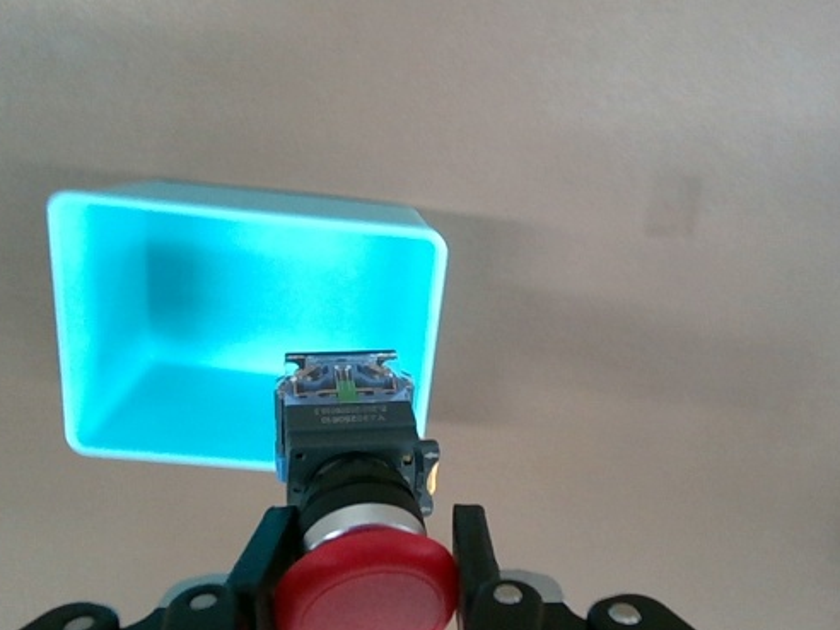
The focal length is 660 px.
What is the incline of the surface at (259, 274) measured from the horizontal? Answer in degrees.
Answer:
1
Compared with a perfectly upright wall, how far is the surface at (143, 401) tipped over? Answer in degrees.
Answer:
4
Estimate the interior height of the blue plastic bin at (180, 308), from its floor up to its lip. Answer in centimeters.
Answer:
7.0
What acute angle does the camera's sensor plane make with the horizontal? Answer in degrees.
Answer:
22
